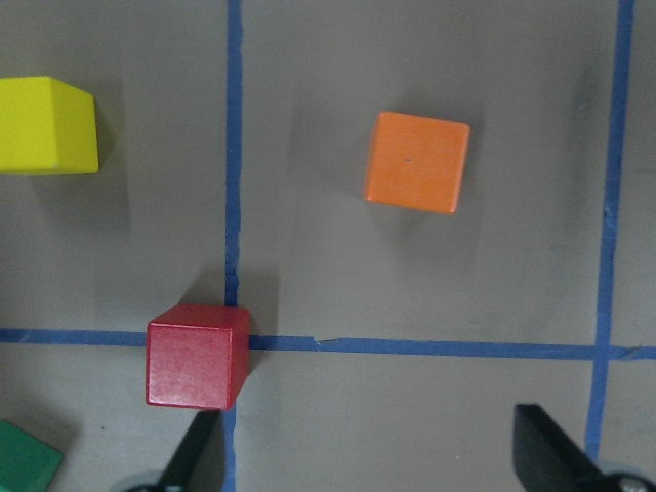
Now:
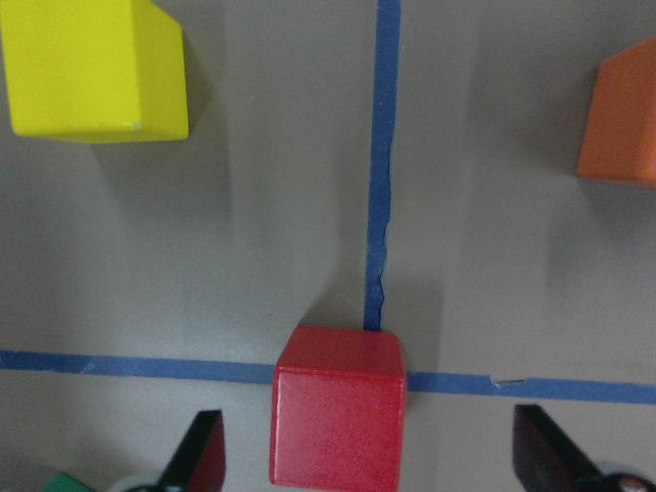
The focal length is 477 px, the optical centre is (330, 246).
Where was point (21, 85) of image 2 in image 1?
out of view
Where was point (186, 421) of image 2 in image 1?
[97, 377]
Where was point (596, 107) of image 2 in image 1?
[368, 154]
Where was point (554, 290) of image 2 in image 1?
[352, 276]
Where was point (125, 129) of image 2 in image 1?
[47, 169]
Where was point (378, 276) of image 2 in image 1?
[234, 268]
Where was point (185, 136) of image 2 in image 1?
[95, 171]
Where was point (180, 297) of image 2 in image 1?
[93, 285]
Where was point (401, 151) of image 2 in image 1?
[246, 182]
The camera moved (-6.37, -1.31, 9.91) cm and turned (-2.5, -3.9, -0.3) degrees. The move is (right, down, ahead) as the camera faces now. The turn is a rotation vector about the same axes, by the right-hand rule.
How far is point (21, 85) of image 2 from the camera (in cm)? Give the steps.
Same point in image 1: out of view, so can't triangulate
Depth by eye ≈ 16.7 cm
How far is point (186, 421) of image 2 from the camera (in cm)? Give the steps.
Same point in image 1: (97, 377)
Lens distortion: small
Without the rotation = (97, 377) rotated by (2.5, 3.9, 0.3) degrees = (138, 350)
Shift in y = 350 - 421 = -71 px
Pixels from centre = 350 - 246 = 104 px
Depth = (focal length * move down - pixels from centre * move ahead) / shift = (477 * (-1.31) - 104 * 9.91) / (-71) = (-624.87 - 1030.64) / (-71) = -1655.51 / (-71) = 23.3 cm
